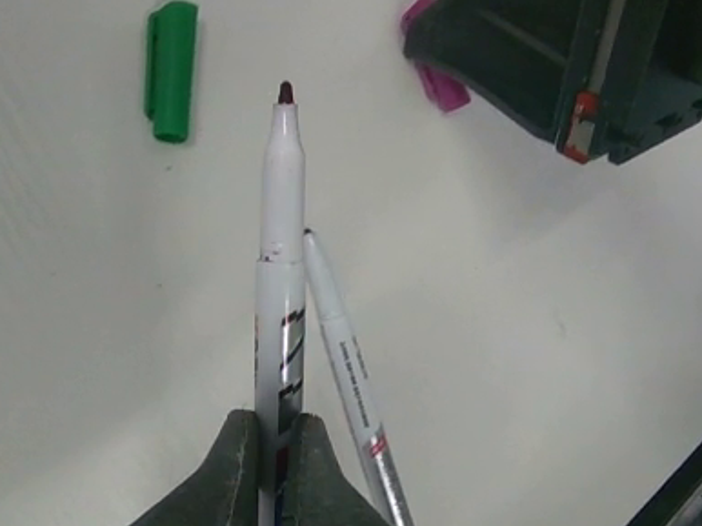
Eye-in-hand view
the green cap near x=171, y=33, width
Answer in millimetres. about 14 millimetres
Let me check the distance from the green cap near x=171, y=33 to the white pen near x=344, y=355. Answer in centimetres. about 11.4 centimetres
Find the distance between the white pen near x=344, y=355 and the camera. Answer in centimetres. about 24.1 centimetres
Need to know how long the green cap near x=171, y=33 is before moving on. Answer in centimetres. about 4.3 centimetres
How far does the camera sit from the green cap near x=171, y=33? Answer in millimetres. about 214 millimetres
